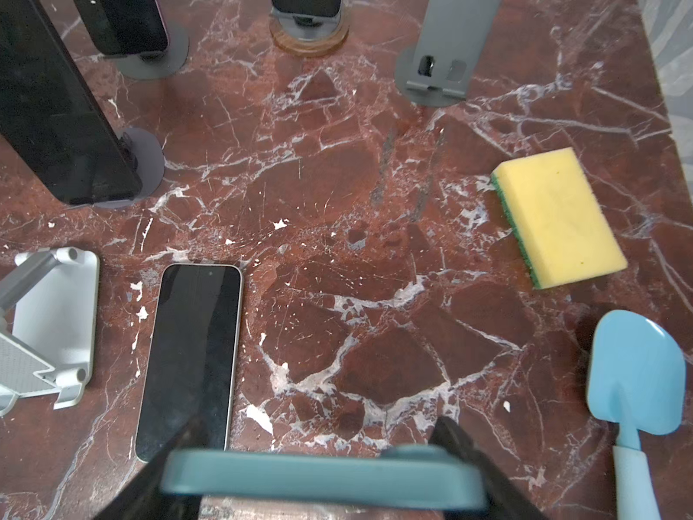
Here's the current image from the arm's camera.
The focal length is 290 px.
* **farthest of pixel (x=598, y=412) and the teal phone at (x=316, y=477):** pixel (x=598, y=412)
* **real distance the teal phone at (x=316, y=477) to pixel (x=654, y=444) (cm):** 33.8
* **estimated 3D distance, pixel (x=201, y=210) to pixel (x=471, y=63) (cm):** 29.0
* **pixel (x=145, y=23) camera distance (cm):** 25.8
* **pixel (x=145, y=23) to pixel (x=598, y=412) dist (cm):** 50.1
* **3D dist pixel (x=395, y=159) to pixel (x=539, y=279) (cm):** 16.7
* **camera-to-pixel (x=539, y=279) distance (cm):** 27.7
* **pixel (x=201, y=210) observed depth (cm):** 27.2
